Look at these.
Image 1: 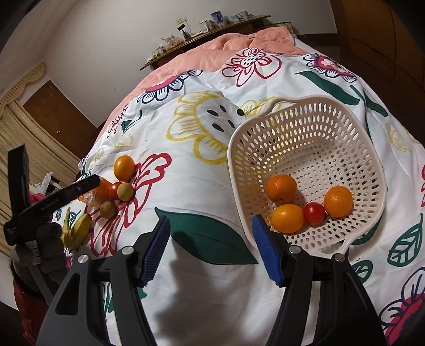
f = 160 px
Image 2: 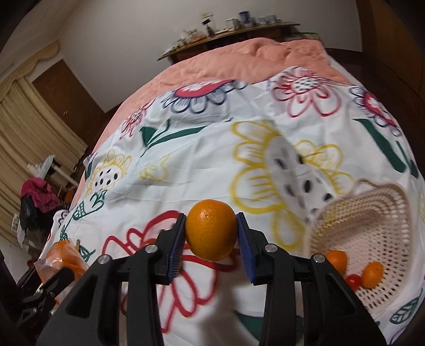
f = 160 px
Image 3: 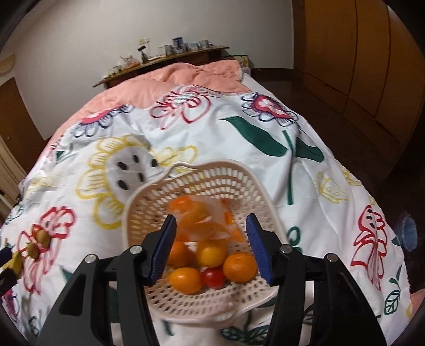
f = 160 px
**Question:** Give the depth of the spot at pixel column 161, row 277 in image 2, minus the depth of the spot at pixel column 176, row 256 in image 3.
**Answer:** -116 mm

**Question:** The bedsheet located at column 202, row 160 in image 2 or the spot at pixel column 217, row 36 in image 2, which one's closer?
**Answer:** The bedsheet located at column 202, row 160 in image 2

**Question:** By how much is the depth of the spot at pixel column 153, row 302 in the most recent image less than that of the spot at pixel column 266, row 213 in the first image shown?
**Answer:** 66 mm

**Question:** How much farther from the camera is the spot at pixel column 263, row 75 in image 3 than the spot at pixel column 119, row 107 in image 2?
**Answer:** 1239 mm

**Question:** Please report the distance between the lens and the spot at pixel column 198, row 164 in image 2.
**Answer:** 219 mm

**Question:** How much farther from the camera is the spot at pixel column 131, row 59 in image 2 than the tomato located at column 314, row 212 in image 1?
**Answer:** 2002 mm

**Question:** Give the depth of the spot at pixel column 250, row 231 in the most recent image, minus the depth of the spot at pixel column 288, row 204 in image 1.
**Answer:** -71 mm

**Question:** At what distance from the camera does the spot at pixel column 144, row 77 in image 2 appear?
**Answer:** 2526 mm

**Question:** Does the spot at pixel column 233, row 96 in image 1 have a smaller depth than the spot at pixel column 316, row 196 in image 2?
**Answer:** No

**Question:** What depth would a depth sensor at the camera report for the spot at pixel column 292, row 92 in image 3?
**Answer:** 2251 mm

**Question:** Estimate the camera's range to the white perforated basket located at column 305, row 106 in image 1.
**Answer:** 168 mm

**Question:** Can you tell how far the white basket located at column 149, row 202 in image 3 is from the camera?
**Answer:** 196 mm

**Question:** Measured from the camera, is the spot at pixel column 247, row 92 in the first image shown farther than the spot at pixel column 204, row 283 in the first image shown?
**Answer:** Yes

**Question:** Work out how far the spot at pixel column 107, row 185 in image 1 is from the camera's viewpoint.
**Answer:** 213 mm

